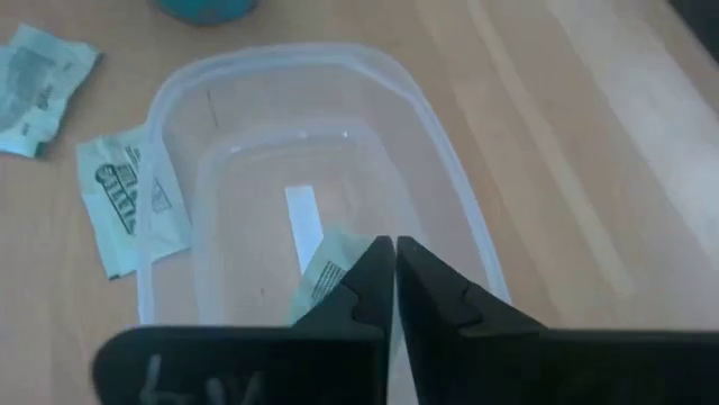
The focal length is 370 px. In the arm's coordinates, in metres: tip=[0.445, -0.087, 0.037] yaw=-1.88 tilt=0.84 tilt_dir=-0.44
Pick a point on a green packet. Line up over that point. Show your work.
Green packet: at (108, 155)
Spot straight below the gripper: (371, 295)
Gap right in the picture ≈ -0.112 m
Gap up in the picture ≈ 0.052 m
Picture right, in the arm's axes = (cos(yaw), sin(yaw)) = (cos(-1.88), sin(-1.88)) = (-0.304, -0.953)
Picture up, in the arm's axes = (-sin(yaw), cos(yaw)) = (0.953, -0.304)
Move = gap right × picture right + gap up × picture up = -0.112 × (-0.304, -0.953) + 0.052 × (0.953, -0.304) = (0.084, 0.091) m
New position = tip + move = (0.445, -0.087) + (0.084, 0.091) = (0.529, 0.004) m
Length of the move = √(0.084² + 0.091²) = 0.124 m
Lined up before moving (within 0.02 m)? 0.124 ≥ 0.02, so no
